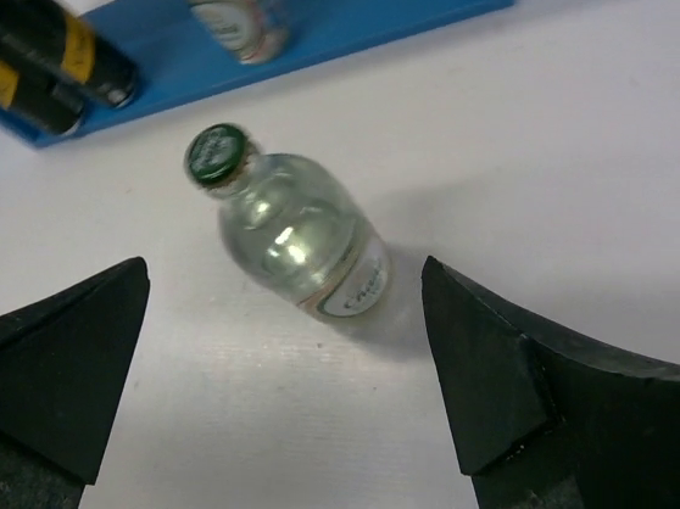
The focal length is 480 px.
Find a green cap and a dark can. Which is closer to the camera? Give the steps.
Green cap: pixel (215, 155), depth ~ 18.2 cm
Dark can: pixel (10, 6), depth ~ 37.5 cm
Compare the depths: 18.2 < 37.5
Closer to the camera: green cap
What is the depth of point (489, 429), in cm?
9.5
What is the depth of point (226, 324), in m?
0.344
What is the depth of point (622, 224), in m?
0.267
